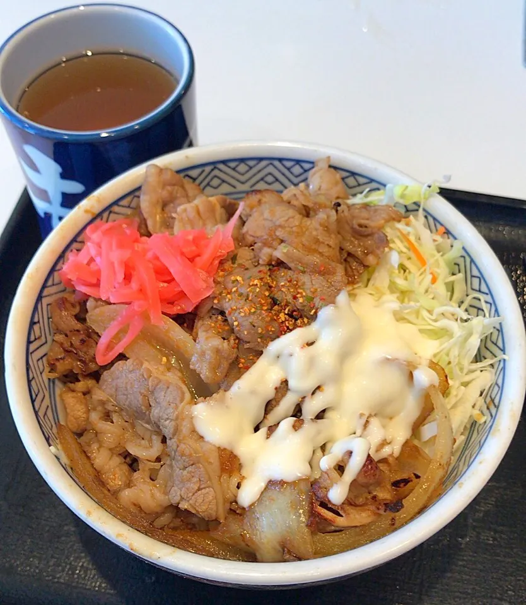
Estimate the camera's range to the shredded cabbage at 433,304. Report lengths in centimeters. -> 30.6 cm
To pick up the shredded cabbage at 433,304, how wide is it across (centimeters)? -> 4.2 cm
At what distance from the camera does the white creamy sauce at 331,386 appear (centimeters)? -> 27.0 cm
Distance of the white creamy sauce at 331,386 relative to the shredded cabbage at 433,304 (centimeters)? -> 5.8 cm
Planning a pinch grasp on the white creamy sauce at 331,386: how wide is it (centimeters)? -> 4.5 cm
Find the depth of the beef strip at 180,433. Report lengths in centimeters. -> 26.2 cm
